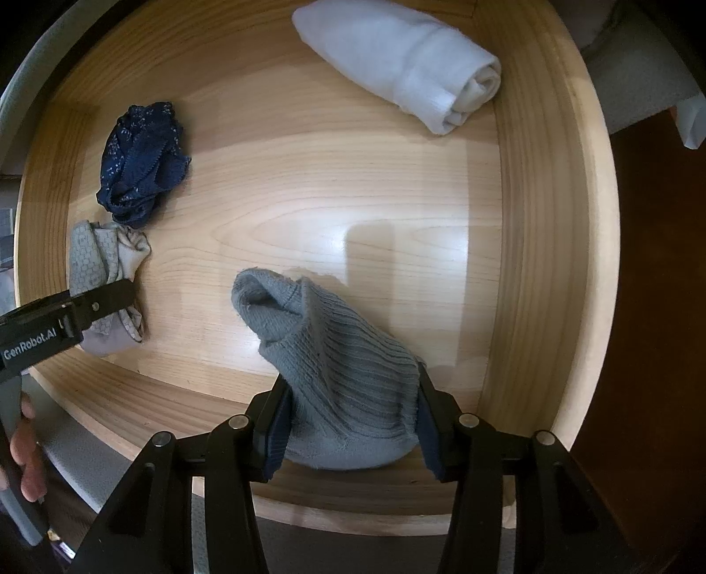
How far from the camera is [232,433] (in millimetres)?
68

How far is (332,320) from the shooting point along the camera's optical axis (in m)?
0.102

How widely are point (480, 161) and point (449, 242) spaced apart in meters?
0.049

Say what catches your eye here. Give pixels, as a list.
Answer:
- honeycomb underwear (104, 261)
- rolled white cloth (411, 62)

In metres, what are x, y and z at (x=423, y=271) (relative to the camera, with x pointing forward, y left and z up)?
(0.132, -0.035, 0.013)

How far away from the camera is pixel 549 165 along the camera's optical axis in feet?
0.236

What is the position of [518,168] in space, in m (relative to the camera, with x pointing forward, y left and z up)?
(0.098, -0.076, 0.060)

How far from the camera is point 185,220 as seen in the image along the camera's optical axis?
14.2cm

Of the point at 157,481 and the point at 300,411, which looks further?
the point at 300,411

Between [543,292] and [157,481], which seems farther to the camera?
[543,292]

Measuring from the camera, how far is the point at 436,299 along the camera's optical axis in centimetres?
13.3

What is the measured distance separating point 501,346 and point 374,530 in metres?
0.103

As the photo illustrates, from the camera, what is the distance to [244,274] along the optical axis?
99 mm

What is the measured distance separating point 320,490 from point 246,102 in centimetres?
21.0

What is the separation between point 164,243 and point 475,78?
0.644 ft

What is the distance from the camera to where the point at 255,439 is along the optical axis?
0.226ft

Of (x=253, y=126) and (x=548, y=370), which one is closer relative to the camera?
(x=548, y=370)

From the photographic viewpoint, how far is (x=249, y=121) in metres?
0.128
